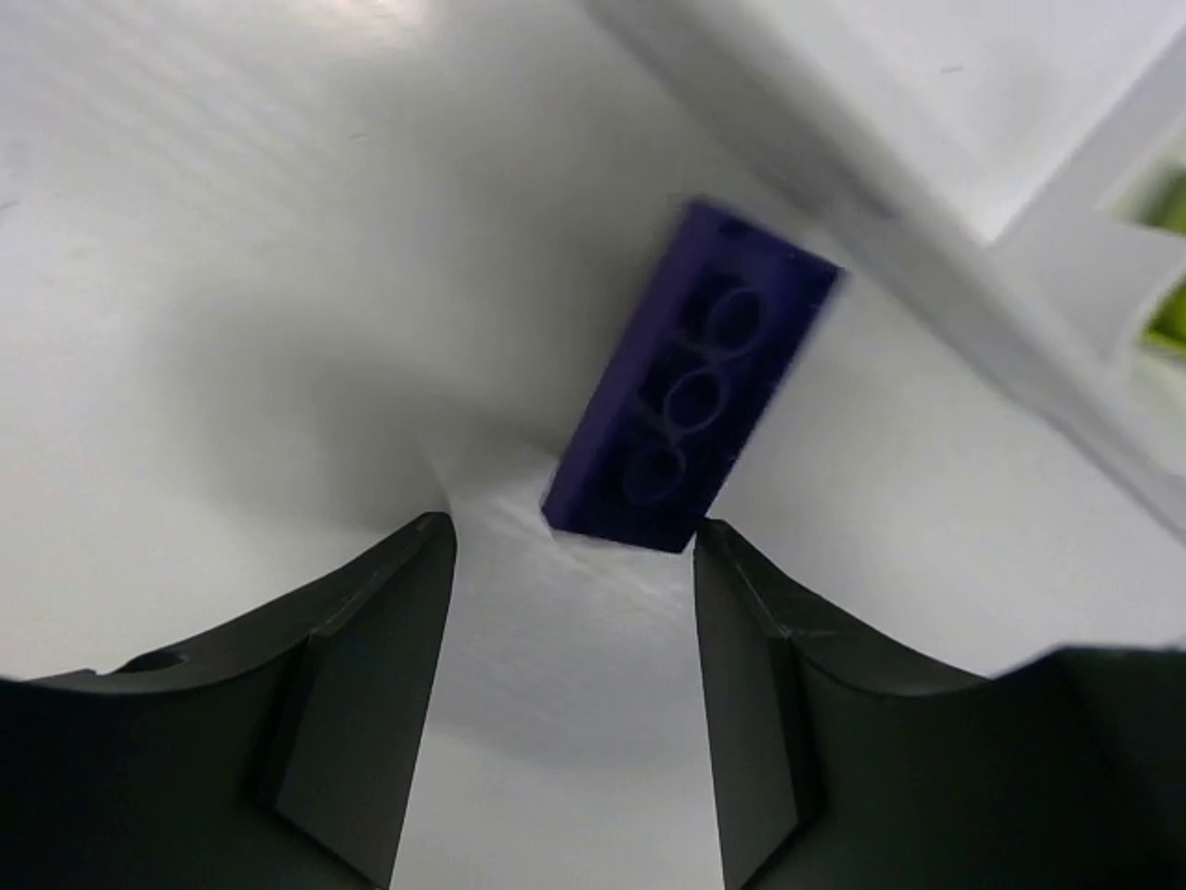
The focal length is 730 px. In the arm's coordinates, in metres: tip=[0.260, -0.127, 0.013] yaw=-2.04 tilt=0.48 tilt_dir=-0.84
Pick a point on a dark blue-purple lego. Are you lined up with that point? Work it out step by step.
Dark blue-purple lego: at (695, 381)
Where the gripper would land: (559, 519)
Offset right in the image ≈ 0.023 m
Offset up in the image ≈ 0.035 m
Image right, in the arm's axes = (cos(yaw), sin(yaw)) = (cos(-2.04), sin(-2.04)) = (-0.452, -0.892)
Image up, in the arm's axes = (-sin(yaw), cos(yaw)) = (0.892, -0.452)
Move = offset right × image right + offset up × image up = 0.023 × (-0.452, -0.892) + 0.035 × (0.892, -0.452) = (0.021, -0.036) m
New position = tip + move = (0.260, -0.127) + (0.021, -0.036) = (0.281, -0.163) m
Distance to move = √(0.021² + (-0.036)²) = 0.042 m
Lined up (within 0.02 m)? 0.042 ≥ 0.02, so no
